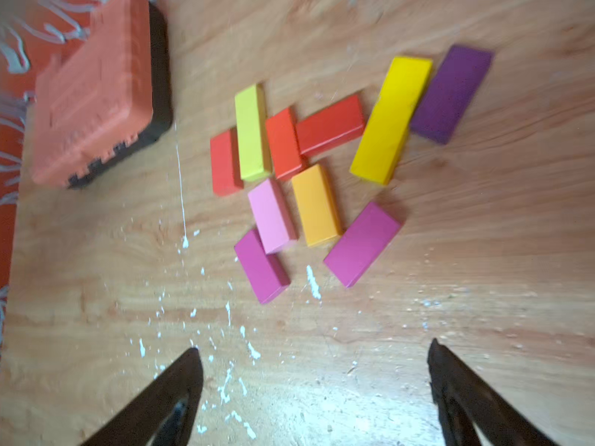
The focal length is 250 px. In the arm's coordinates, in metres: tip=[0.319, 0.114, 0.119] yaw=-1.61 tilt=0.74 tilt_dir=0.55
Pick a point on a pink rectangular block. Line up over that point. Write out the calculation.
Pink rectangular block: pixel (275, 225)
Where the gripper would land: (382, 306)
Error right in the picture ≈ -0.094 m
Error up in the picture ≈ 0.061 m
Picture right, in the arm's axes = (cos(yaw), sin(yaw)) = (cos(-1.61), sin(-1.61)) = (-0.039, -0.999)
Picture up, in the arm's axes = (-sin(yaw), cos(yaw)) = (0.999, -0.039)
Move = error right · picture right + error up · picture up = -0.094 · (-0.039, -0.999) + 0.061 · (0.999, -0.039) = (0.065, 0.092) m
New position = tip + move = (0.319, 0.114) + (0.065, 0.092) = (0.384, 0.206) m
Length of the move = √(0.065² + 0.092²) = 0.113 m
Lined up before the move (within 0.02 m)? 0.113 ≥ 0.02, so no
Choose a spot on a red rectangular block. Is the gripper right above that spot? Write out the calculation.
Red rectangular block: pixel (279, 124)
Where the gripper would land: (382, 306)
Error right in the picture ≈ -0.093 m
Error up in the picture ≈ 0.153 m
Picture right, in the arm's axes = (cos(yaw), sin(yaw)) = (cos(-1.61), sin(-1.61)) = (-0.039, -0.999)
Picture up, in the arm's axes = (-sin(yaw), cos(yaw)) = (0.999, -0.039)
Move = error right · picture right + error up · picture up = -0.093 · (-0.039, -0.999) + 0.153 · (0.999, -0.039) = (0.156, 0.087) m
New position = tip + move = (0.319, 0.114) + (0.156, 0.087) = (0.475, 0.201) m
Length of the move = √(0.156² + 0.087²) = 0.179 m
Lined up (within 0.02 m)? 0.179 ≥ 0.02, so no
